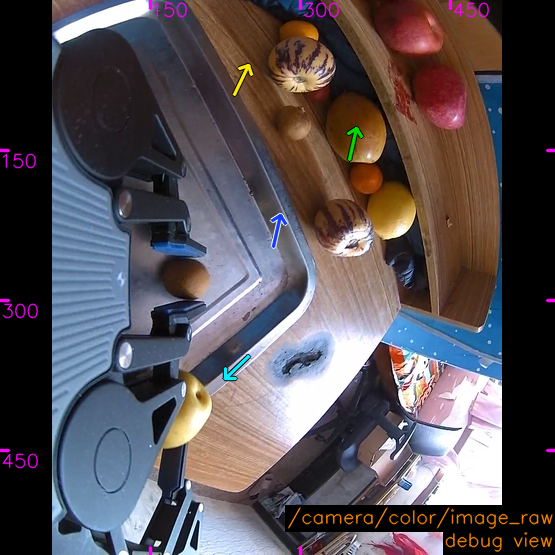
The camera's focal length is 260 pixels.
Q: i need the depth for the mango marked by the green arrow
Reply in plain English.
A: Maybe 17.9cm.
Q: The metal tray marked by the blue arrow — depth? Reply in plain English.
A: The metal tray marked by the blue arrow sits about 18.9cm away.
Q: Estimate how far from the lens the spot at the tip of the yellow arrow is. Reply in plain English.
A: Maybe 15.5cm.
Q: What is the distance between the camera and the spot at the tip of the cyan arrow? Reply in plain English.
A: About 19.1cm.
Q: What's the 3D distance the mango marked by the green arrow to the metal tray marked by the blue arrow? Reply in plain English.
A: About 10.3cm apart.
